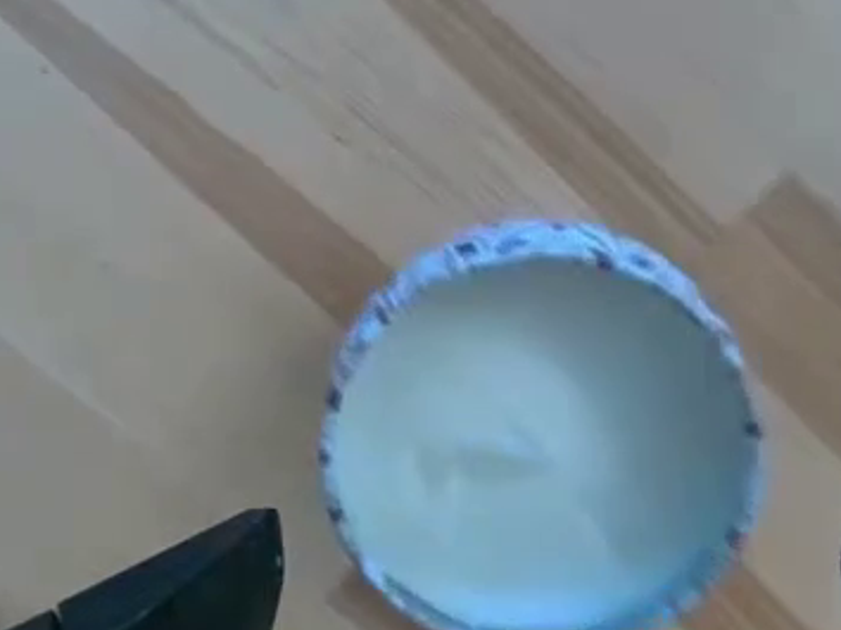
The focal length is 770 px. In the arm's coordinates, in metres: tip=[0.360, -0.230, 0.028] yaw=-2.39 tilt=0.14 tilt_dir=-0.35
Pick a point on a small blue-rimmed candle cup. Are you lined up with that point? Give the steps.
Small blue-rimmed candle cup: pixel (540, 431)
Where the gripper would land: (579, 519)
Error right in the image ≈ -0.005 m
Error up in the image ≈ 0.013 m
Image right, in the arm's axes = (cos(yaw), sin(yaw)) = (cos(-2.39), sin(-2.39)) = (-0.731, -0.683)
Image up, in the arm's axes = (-sin(yaw), cos(yaw)) = (0.683, -0.731)
Move = error right * image right + error up * image up = -0.005 * (-0.731, -0.683) + 0.013 * (0.683, -0.731) = (0.013, -0.006) m
New position = tip + move = (0.360, -0.230) + (0.013, -0.006) = (0.373, -0.236) m
Length of the move = sqrt(0.013^2 + (-0.006)^2) = 0.014 m
Lined up (within 0.02 m)? 0.014 < 0.02, so yes
